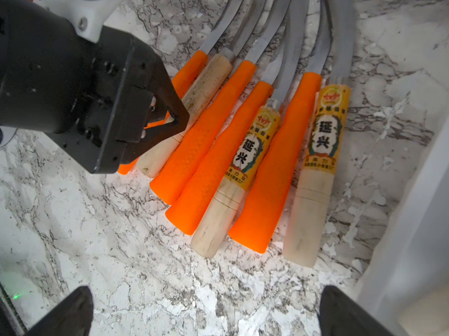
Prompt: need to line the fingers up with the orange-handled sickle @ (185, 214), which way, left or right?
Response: left

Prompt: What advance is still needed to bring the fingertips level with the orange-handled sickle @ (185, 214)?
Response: 107 millimetres

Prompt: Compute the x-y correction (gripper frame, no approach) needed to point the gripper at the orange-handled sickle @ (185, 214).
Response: 14 millimetres left and 41 millimetres down

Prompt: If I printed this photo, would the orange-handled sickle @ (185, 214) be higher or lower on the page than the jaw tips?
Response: higher

